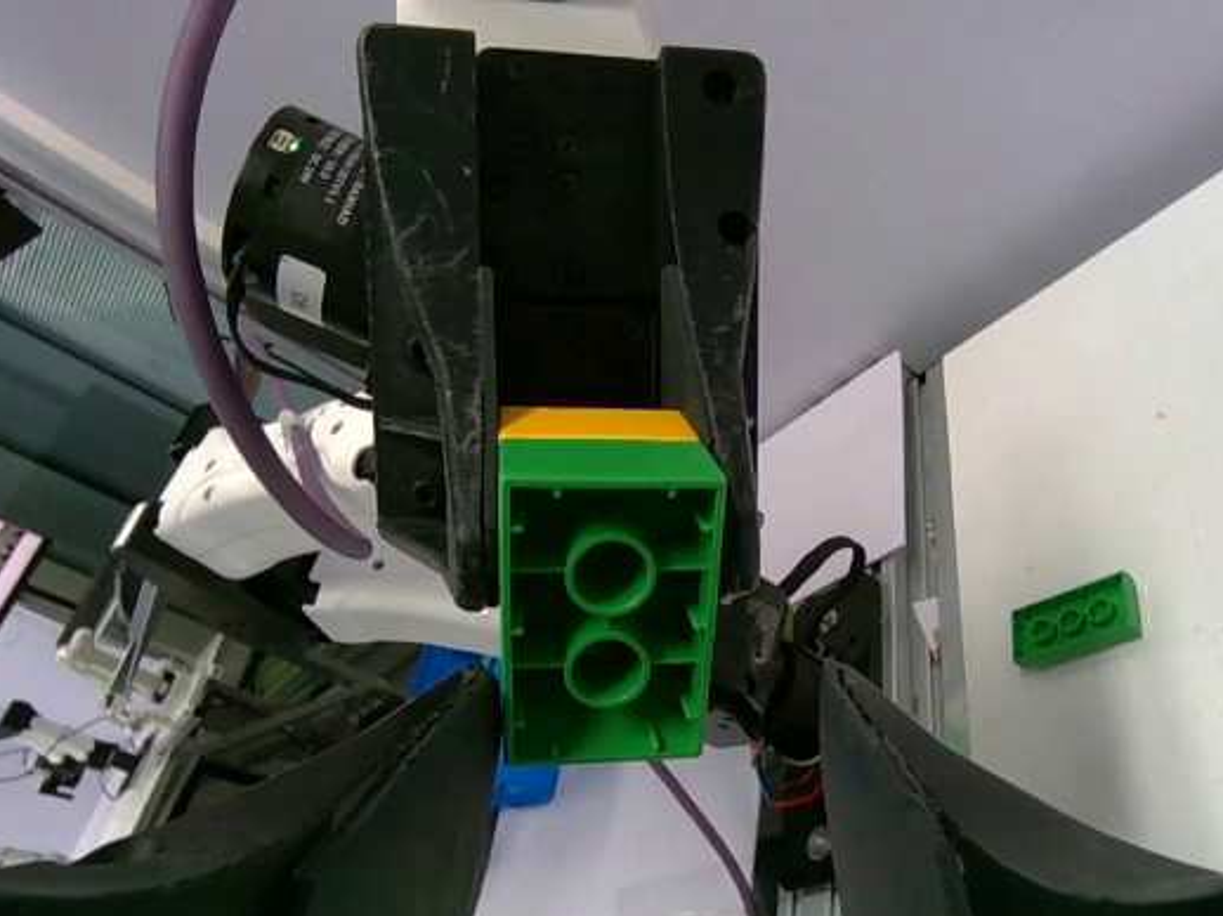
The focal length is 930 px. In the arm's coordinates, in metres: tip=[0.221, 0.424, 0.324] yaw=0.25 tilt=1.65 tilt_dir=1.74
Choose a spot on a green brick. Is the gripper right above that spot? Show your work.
Green brick: at (610, 593)
Where the gripper would land: (660, 683)
Offset right in the image ≈ 0.011 m (as if seen from straight overhead; perspective puts the point's pixel left of the landing spot)
Offset up in the image ≈ -0.001 m
Image right, in the arm's axes = (cos(yaw), sin(yaw)) = (cos(0.25), sin(0.25)) = (0.969, 0.247)
Image up, in the arm's axes = (-sin(yaw), cos(yaw)) = (-0.247, 0.969)
Move = offset right * image right + offset up * image up = 0.011 * (0.969, 0.247) + (-0.001) * (-0.247, 0.969) = (0.011, 0.002) m
Goal = tip + move = (0.221, 0.424) + (0.011, 0.002) = (0.232, 0.426) m
Length of the move = sqrt(0.011^2 + 0.002^2) = 0.011 m
Lined up (within 0.02 m)? 0.011 < 0.02, so yes
